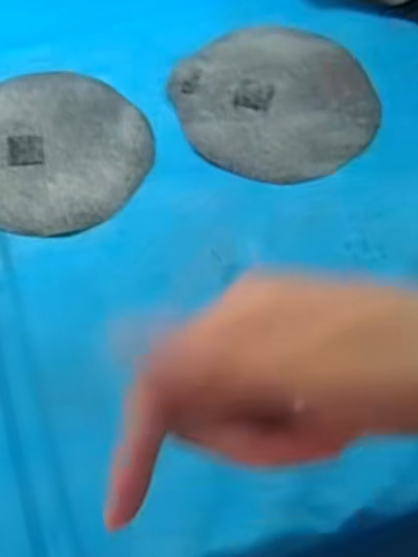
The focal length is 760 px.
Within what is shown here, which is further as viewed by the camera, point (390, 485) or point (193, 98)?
point (193, 98)

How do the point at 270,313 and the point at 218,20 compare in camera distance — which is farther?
the point at 218,20

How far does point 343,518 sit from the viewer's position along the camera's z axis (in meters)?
0.440

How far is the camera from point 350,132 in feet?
1.922

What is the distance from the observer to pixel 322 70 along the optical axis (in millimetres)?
610

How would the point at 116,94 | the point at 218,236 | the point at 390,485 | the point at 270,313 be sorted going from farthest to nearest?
the point at 116,94 > the point at 218,236 > the point at 390,485 > the point at 270,313

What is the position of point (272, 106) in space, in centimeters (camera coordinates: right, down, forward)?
(4.6, -13.0, 59.7)

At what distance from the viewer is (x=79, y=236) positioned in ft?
1.740

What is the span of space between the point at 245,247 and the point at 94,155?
135mm

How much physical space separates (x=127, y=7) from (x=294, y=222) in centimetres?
24.4

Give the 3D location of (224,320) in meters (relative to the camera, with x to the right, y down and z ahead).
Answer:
(0.004, 0.012, 0.221)

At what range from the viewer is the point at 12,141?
565mm

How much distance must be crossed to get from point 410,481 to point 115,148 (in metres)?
0.308

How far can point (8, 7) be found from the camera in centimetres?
64.0

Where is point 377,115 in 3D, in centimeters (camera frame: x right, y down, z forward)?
(12.4, -12.0, 59.2)

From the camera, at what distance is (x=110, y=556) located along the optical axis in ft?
1.379

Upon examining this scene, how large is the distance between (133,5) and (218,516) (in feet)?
1.380

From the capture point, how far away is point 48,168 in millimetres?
557

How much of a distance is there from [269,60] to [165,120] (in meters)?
0.100

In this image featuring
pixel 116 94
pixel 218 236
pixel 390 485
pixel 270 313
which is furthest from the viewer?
pixel 116 94

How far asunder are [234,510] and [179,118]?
29.6 cm

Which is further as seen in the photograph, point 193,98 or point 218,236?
point 193,98

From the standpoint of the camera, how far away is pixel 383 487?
17.61 inches
